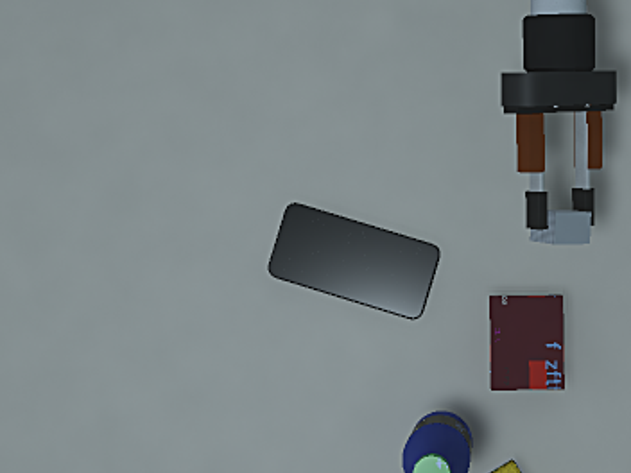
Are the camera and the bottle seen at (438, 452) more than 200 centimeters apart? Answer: No.
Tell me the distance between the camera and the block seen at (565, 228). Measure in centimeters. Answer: ~122 centimeters.
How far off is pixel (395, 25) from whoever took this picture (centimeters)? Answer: ~141 centimeters.
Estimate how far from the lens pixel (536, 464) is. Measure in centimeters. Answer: ~138 centimeters.
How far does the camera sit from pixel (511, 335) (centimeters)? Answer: ~135 centimeters.
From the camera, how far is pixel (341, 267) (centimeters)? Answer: ~140 centimeters.
